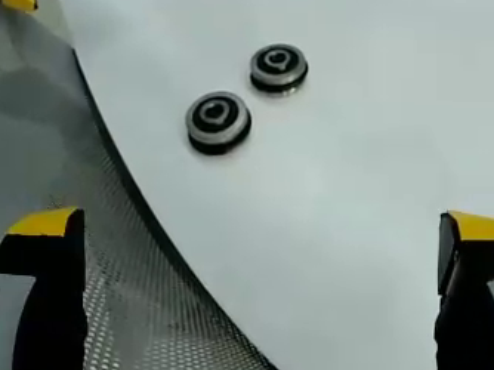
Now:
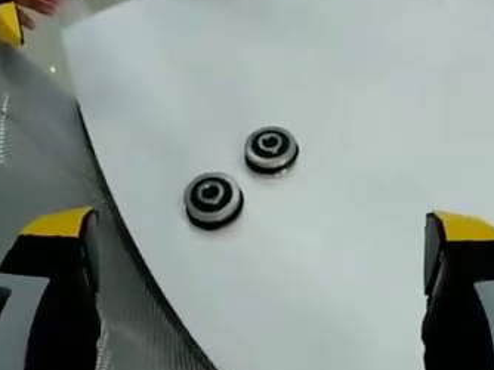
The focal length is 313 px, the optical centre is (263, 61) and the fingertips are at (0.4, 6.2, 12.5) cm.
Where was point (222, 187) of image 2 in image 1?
[227, 105]
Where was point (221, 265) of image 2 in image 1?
[227, 196]
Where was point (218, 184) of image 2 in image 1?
[223, 102]
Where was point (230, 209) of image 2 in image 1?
[237, 130]
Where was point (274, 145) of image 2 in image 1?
[282, 61]
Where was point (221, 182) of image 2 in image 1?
[226, 101]
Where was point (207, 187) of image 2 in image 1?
[211, 106]
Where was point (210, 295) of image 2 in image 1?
[217, 230]
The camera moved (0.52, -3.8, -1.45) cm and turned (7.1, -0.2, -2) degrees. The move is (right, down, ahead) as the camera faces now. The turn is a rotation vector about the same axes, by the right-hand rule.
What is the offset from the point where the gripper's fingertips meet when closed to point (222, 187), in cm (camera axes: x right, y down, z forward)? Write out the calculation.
Same point in image 1: (227, 105)
Lens distortion: too large to triangulate
Estimated depth ≈ 21.5 cm
Right of the camera ≈ -3.0 cm
Down from the camera ≈ 9.2 cm
From the fingertips = (right, down, depth) - fingertips = (-3.0, 9.2, 21.5) - (0.4, 6.2, 12.5) = (-3.4, 3.0, 9.0) cm
Between the fingers? no
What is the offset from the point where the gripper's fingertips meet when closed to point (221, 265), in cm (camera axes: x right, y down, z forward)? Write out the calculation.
Same point in image 1: (227, 196)
Lens distortion: too large to triangulate
Estimated depth ≈ 18.0 cm
Right of the camera ≈ -2.9 cm
Down from the camera ≈ 13.9 cm
From the fingertips = (right, down, depth) - fingertips = (-2.9, 13.9, 18.0) - (0.4, 6.2, 12.5) = (-3.3, 7.7, 5.5) cm
Between the fingers? no
